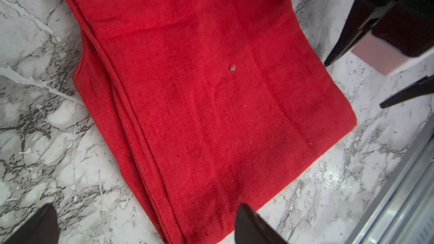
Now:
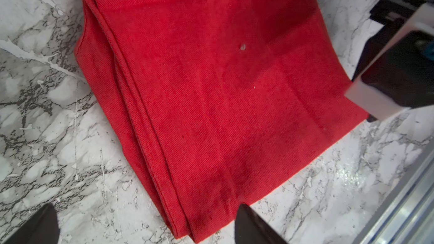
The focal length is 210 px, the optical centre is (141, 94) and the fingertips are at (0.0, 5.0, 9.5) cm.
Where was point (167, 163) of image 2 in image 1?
[163, 181]
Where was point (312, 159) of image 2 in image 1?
[300, 173]
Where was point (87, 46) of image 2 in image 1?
[86, 72]
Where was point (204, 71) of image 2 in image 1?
[197, 92]
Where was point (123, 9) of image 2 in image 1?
[120, 36]
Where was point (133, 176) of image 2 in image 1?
[131, 195]
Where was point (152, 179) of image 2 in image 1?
[149, 198]
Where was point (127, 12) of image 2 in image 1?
[123, 40]
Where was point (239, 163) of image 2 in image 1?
[231, 179]
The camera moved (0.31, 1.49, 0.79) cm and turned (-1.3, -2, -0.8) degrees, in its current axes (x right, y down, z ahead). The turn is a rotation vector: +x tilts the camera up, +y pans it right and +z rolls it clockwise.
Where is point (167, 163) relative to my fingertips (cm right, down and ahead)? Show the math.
Match in image 1: (163, 181)
Lens distortion: small
Corrected for the turn = (163, 181) rotated by (1.3, 2, 0.8) degrees = (169, 176)
Disparity in y = 176 - 163 = 13 px
Pixels from centre = 176 - 94 = 82 px
Depth = (focal length * move down - pixels from centre * move ahead) / disparity = (210 * 1.49 - 82 * 0.79) / 13 = (312.9 - 64.78) / 13 = 248.12 / 13 = 19.1 cm
Right of the camera: about 2.3 cm
Down from the camera: about 5.8 cm
From the fingertips = (right, down, depth) - fingertips = (2.3, 5.8, 19.1) - (0.0, 5.0, 9.5) = (2.3, 0.8, 9.6) cm
Between the fingers? no
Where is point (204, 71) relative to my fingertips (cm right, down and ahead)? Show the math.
Match in image 1: (197, 92)
Lens distortion: small, but non-square pixels can throw off triangulation
Estimated depth: about 20.4 cm
Right of the camera = (x - centre x) * depth / focal length = (204 - 141) * 20.4 / 210 = 6.1 cm
Down from the camera = (y - centre y) * depth / focal length = (71 - 94) * 20.4 / 210 = -2.2 cm
From the fingertips = (right, down, depth) - fingertips = (6.1, -2.2, 20.4) - (0.0, 5.0, 9.5) = (6.1, -7.2, 10.9) cm
Between the fingers? no
